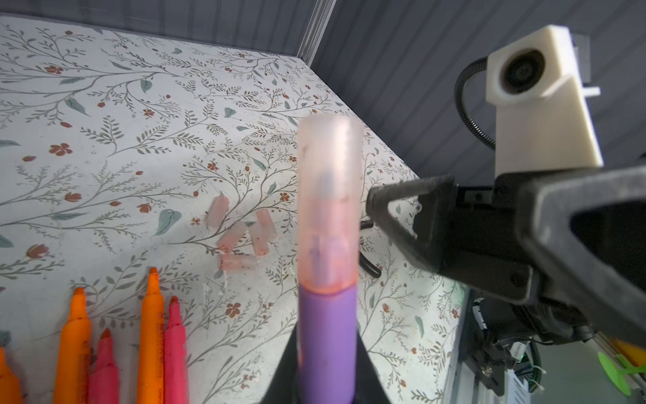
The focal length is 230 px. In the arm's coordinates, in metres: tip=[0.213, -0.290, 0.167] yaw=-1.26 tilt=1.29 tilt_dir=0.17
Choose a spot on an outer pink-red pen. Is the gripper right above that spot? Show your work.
Outer pink-red pen: at (176, 373)
Going straight down, the gripper lands at: (242, 386)
Gap right in the image ≈ -0.053 m
Gap up in the image ≈ 0.003 m
Image right, in the arm's axes = (cos(yaw), sin(yaw)) = (cos(-1.26), sin(-1.26)) = (0.306, -0.952)
Image up, in the arm's axes = (-sin(yaw), cos(yaw)) = (0.952, 0.306)
Move = gap right · image right + gap up · image up = -0.053 · (0.306, -0.952) + 0.003 · (0.952, 0.306) = (-0.013, 0.051) m
Goal = tip + move = (0.213, -0.290) + (-0.013, 0.051) = (0.200, -0.239) m
Length of the move = √((-0.013)² + 0.051²) = 0.053 m
Lined up (within 0.02 m)? 0.053 ≥ 0.02, so no
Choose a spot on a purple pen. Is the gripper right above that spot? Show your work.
Purple pen: at (335, 335)
Going straight down, the gripper lands at: (242, 386)
Gap right in the image ≈ -0.021 m, ignoring height (the point only appears right of the landing spot because of the viewpoint)
Gap up in the image ≈ -0.016 m, ignoring height (the point only appears above the landing spot because of the viewpoint)
Image right, in the arm's axes = (cos(yaw), sin(yaw)) = (cos(-1.26), sin(-1.26)) = (0.306, -0.952)
Image up, in the arm's axes = (-sin(yaw), cos(yaw)) = (0.952, 0.306)
Move = gap right · image right + gap up · image up = -0.021 · (0.306, -0.952) + (-0.016) · (0.952, 0.306) = (-0.022, 0.015) m
Goal = tip + move = (0.213, -0.290) + (-0.022, 0.015) = (0.191, -0.275) m
Length of the move = √((-0.022)² + 0.015²) = 0.027 m
Lined up (within 0.02 m)? 0.027 ≥ 0.02, so no
